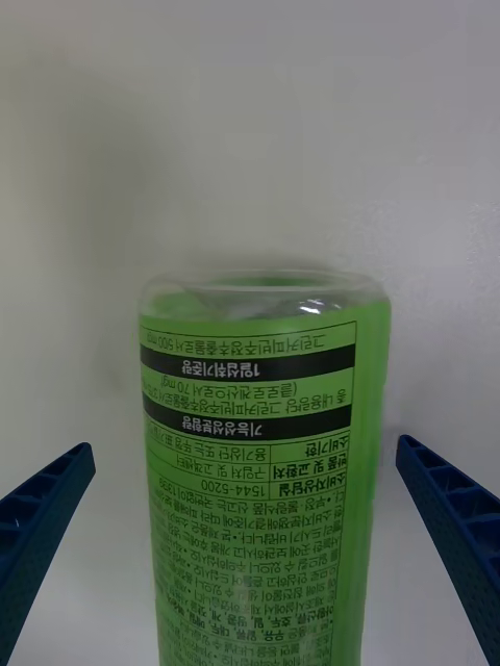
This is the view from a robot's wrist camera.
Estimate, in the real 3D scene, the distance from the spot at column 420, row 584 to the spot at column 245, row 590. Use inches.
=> ~3.8 inches
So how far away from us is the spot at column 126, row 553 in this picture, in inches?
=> ~6.6 inches
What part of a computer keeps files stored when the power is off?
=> The storage drive
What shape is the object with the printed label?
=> Roughly cylindrical
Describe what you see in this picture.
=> A bottle with a green label covered in Korean text is seen upside down against a plain pale surface, with a dark blue gripper finger on each side.
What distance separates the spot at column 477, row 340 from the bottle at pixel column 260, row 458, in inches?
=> ~3.5 inches
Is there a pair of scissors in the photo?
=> No, there are no scissors in view.
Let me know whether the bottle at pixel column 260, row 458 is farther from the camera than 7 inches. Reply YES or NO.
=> NO
